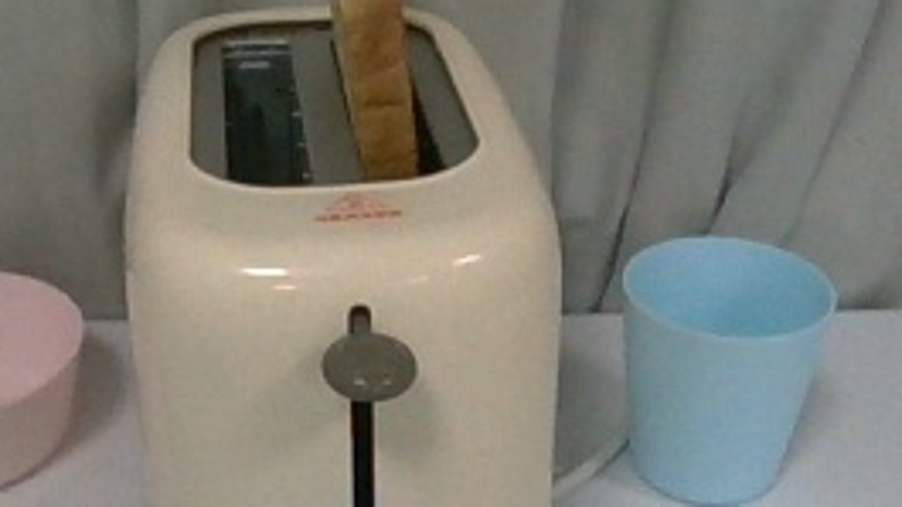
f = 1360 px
After a left-right flip of the picture, where would the toaster sit relative to the blue cup: left or right?
right
Would the horizontal pixel coordinate of the centre be smaller than that of the blue cup?
yes
